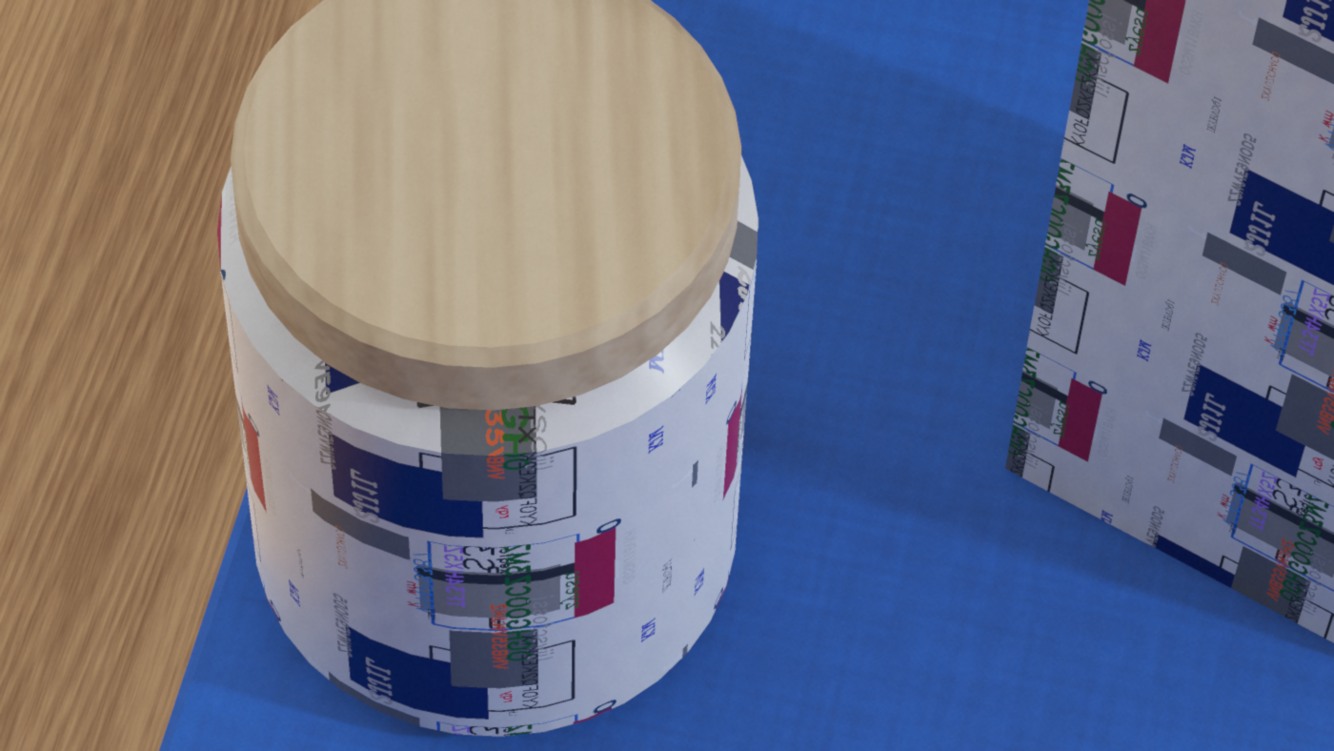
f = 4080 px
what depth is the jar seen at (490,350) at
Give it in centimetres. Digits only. 55.7
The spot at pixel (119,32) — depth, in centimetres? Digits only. 163.2
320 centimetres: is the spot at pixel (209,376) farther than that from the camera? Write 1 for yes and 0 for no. 0
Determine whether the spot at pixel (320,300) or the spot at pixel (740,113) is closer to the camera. spot at pixel (320,300)
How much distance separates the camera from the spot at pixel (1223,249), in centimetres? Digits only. 59.7
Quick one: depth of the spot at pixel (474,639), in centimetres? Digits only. 61.7
